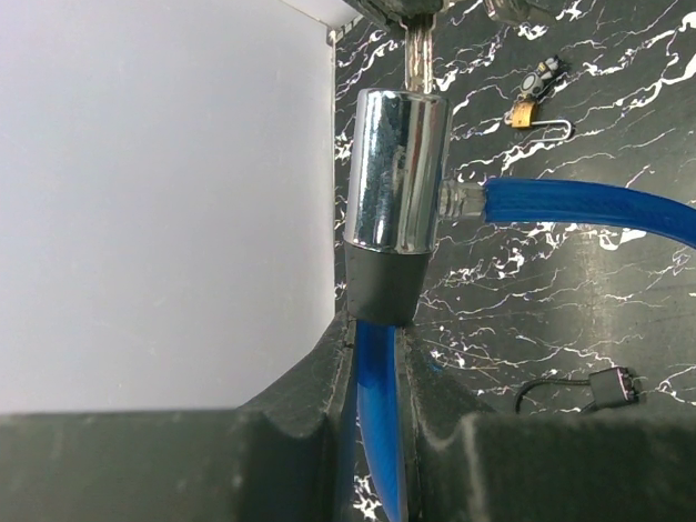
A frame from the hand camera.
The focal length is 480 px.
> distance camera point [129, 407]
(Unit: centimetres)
66.5
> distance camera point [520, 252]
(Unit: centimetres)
56.0
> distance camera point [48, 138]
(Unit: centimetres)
67.4
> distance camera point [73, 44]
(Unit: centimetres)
71.6
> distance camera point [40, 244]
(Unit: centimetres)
64.5
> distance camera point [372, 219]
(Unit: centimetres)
12.0
